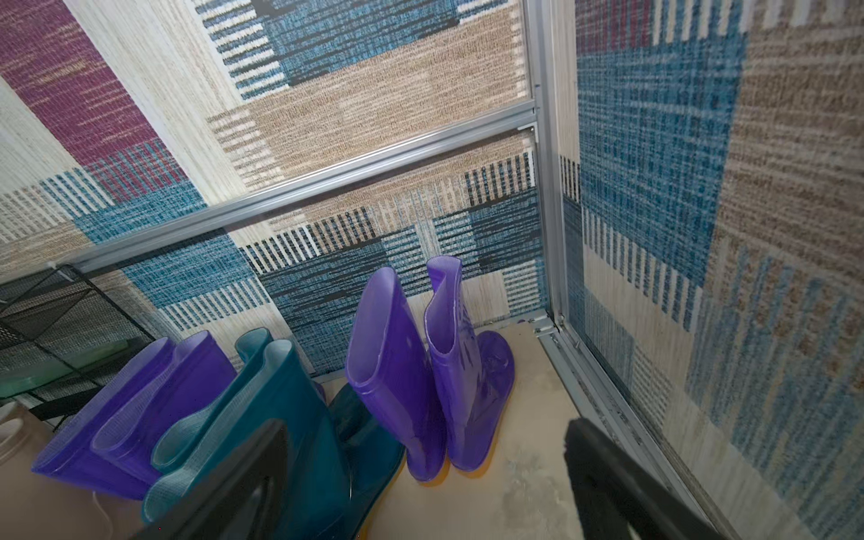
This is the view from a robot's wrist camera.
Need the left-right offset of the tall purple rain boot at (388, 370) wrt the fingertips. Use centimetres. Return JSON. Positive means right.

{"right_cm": -3.9}

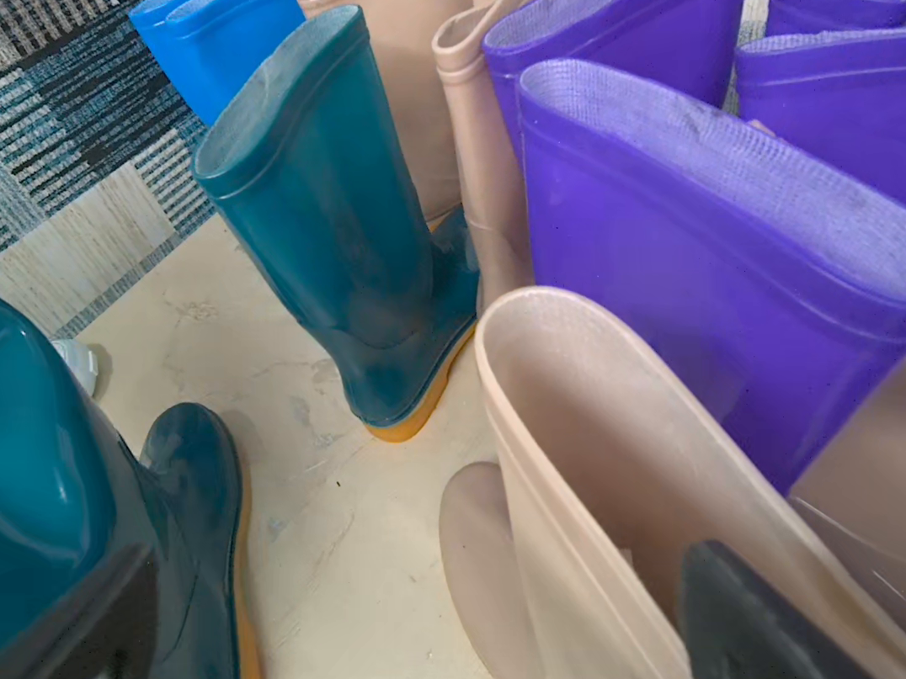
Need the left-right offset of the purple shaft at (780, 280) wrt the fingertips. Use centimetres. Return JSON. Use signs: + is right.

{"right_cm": 10.7}

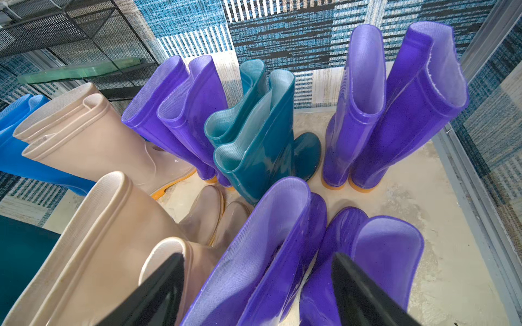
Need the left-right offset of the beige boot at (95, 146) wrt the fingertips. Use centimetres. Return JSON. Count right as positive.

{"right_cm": -33.2}

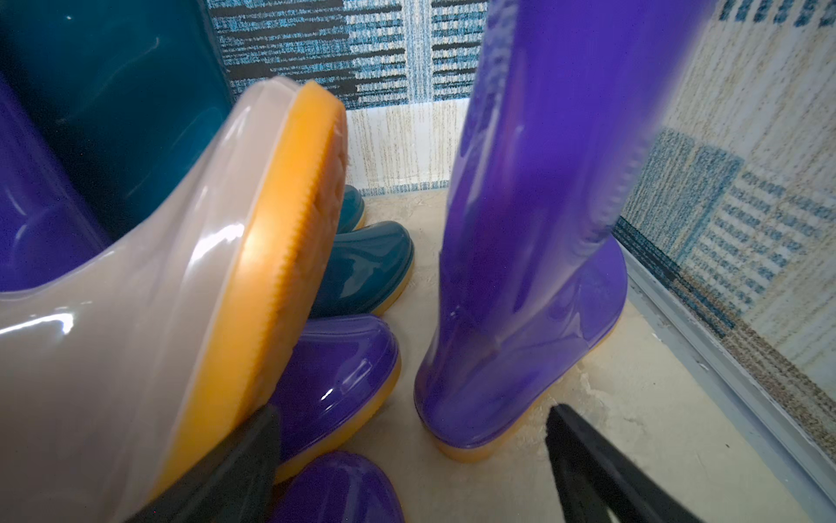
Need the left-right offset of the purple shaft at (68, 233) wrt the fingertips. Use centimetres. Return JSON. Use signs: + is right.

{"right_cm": -15.3}

